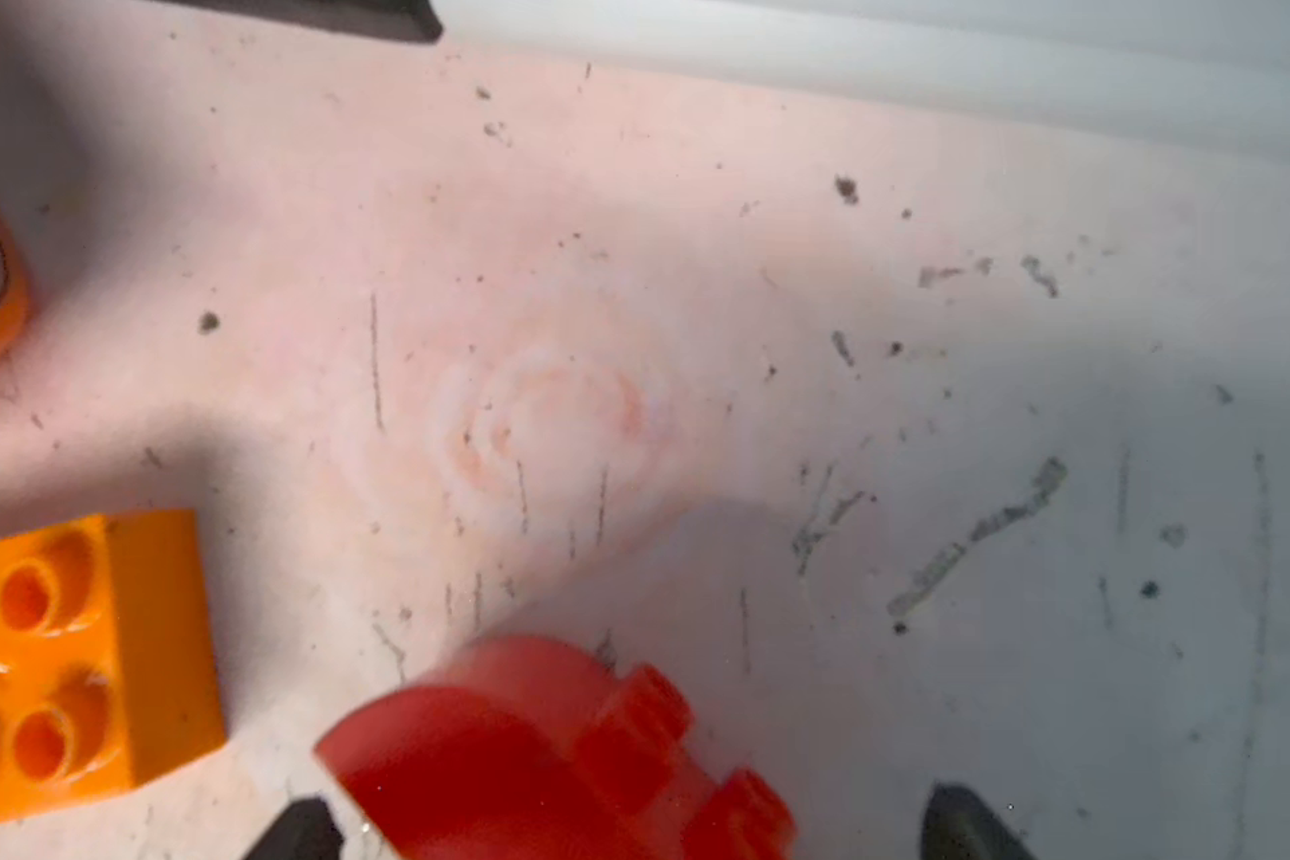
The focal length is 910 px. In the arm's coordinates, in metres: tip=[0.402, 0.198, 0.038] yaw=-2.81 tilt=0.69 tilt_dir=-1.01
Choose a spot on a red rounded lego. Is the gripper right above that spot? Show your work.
Red rounded lego: pixel (563, 820)
Where the gripper would land: (611, 833)
Offset right in the picture ≈ -0.003 m
Offset up in the picture ≈ 0.004 m
Picture right, in the arm's axes = (cos(yaw), sin(yaw)) = (cos(-2.81), sin(-2.81)) = (-0.946, -0.326)
Picture up, in the arm's axes = (-sin(yaw), cos(yaw)) = (0.326, -0.946)
Move = offset right × picture right + offset up × picture up = -0.003 × (-0.946, -0.326) + 0.004 × (0.326, -0.946) = (0.004, -0.003) m
New position = tip + move = (0.402, 0.198) + (0.004, -0.003) = (0.406, 0.195) m
Distance to move = √(0.004² + (-0.003)²) = 0.005 m
Lined up (within 0.02 m)? 0.005 < 0.02, so yes
